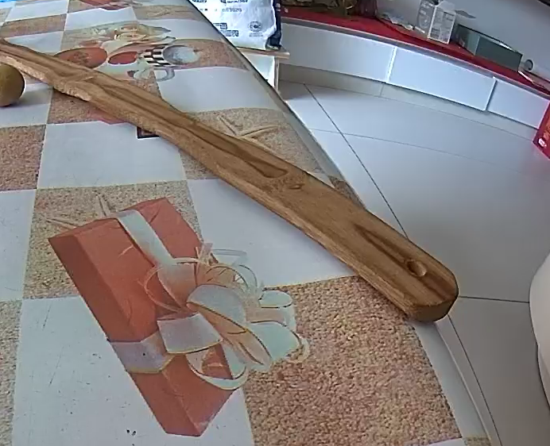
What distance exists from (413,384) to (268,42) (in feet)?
5.214

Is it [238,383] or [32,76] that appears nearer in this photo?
[238,383]

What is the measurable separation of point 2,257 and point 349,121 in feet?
5.459

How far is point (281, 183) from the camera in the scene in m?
0.196

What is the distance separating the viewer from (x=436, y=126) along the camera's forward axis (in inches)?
76.32

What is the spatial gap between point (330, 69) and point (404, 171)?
61.1 centimetres

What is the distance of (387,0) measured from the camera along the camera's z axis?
2.003m

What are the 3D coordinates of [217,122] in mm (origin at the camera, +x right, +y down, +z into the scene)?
(-27, -53, 252)

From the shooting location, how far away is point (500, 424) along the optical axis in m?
0.835

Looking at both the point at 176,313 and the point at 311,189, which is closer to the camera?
the point at 176,313

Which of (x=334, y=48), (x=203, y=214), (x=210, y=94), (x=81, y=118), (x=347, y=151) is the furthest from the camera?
(x=334, y=48)

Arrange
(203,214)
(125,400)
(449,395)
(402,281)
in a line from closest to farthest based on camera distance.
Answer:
(125,400), (449,395), (402,281), (203,214)

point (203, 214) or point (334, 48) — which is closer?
point (203, 214)

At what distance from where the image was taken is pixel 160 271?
0.529 ft

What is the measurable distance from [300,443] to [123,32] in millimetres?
357

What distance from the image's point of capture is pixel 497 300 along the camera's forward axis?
1.126 meters

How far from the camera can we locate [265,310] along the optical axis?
15.5cm

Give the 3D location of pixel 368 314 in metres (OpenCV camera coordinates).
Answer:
(0.032, 0.029, 0.161)

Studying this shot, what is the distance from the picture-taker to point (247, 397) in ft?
0.421

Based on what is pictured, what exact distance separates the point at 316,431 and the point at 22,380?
83 millimetres

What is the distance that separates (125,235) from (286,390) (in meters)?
0.082

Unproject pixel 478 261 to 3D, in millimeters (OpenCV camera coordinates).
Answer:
(545, 68, 1236)

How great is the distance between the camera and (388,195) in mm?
1371
